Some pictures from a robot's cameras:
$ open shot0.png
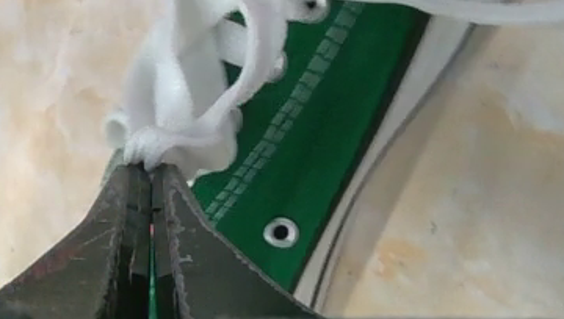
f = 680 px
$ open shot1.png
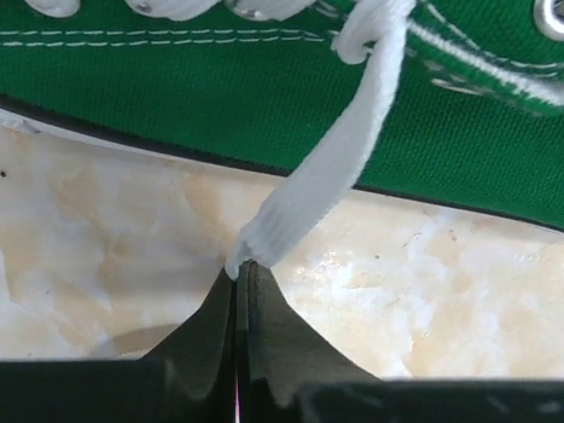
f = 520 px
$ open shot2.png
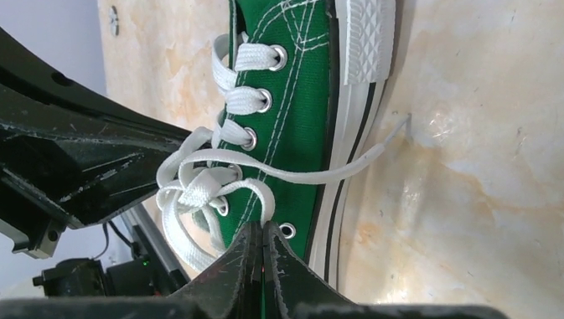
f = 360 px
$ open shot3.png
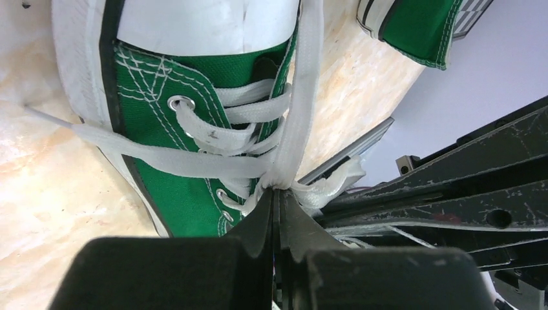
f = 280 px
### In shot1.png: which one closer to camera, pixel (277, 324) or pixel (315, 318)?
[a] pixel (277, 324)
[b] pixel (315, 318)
a

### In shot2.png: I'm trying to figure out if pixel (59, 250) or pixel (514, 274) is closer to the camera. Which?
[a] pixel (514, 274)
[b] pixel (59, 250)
a

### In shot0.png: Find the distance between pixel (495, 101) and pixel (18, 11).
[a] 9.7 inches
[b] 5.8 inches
a

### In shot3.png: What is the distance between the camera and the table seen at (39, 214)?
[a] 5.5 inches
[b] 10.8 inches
a

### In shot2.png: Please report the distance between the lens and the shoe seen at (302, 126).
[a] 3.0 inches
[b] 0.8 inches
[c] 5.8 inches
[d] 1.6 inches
c

